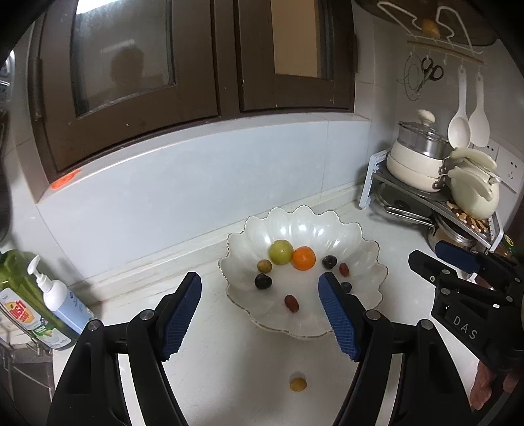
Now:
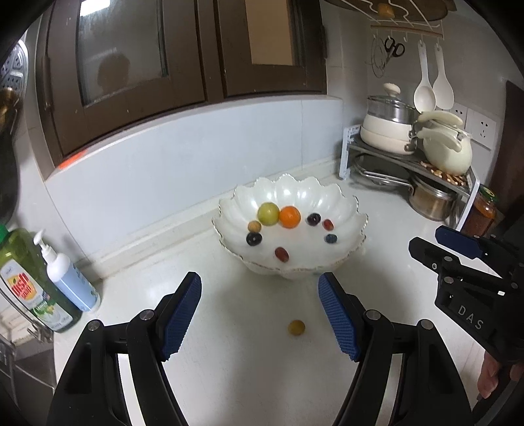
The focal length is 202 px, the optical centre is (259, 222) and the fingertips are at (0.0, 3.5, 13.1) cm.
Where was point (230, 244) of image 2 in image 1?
[237, 292]
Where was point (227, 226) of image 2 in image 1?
[235, 268]
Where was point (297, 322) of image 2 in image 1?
[299, 380]
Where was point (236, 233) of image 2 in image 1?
[244, 275]
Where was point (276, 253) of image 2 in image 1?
[285, 302]
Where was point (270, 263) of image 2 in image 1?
[278, 313]
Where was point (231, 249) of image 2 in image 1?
[237, 301]
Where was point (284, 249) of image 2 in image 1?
[295, 298]
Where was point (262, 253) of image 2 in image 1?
[271, 301]
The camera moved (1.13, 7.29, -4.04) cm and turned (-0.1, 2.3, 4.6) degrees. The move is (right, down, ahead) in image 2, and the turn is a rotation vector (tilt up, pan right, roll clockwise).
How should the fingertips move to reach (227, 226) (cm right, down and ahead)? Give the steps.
Same point in image 1: (235, 268)
Lens distortion: small
Without the rotation = (235, 268) rotated by (0.1, -2.3, -4.6) degrees = (231, 270)
Parallax in y = 270 - 226 = 44 px
Pixels from centre = 270 - 222 = 48 px
Depth = (focal length * move down - pixels from centre * move ahead) / parallax = (202 * 7.29 - 48 * (-4.04)) / 44 = (1472.58 - (-193.92)) / 44 = 1666.5 / 44 = 37.9 cm
Right of the camera = (x - centre x) * depth / focal length = (227 - 259) * 37.9 / 202 = -6.0 cm
Down from the camera = (y - centre y) * depth / focal length = (226 - 222) * 37.9 / 202 = 0.8 cm
From the fingertips = (right, down, depth) - fingertips = (-6.0, 0.8, 37.9) - (0.0, 3.5, 13.1) = (-6.0, -2.7, 24.8) cm
If I closed now, would that point be between the fingertips? no
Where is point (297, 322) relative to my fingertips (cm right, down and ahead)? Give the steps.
Same point in image 1: (299, 380)
Lens distortion: too large to triangulate
Depth by eye ~ 25.0 cm
Right of the camera ~ 5.2 cm
Down from the camera ~ 13.7 cm
From the fingertips = (right, down, depth) - fingertips = (5.2, 13.7, 25.0) - (0.0, 3.5, 13.1) = (5.2, 10.2, 11.9) cm
If I closed now, would that point be between the fingertips? no
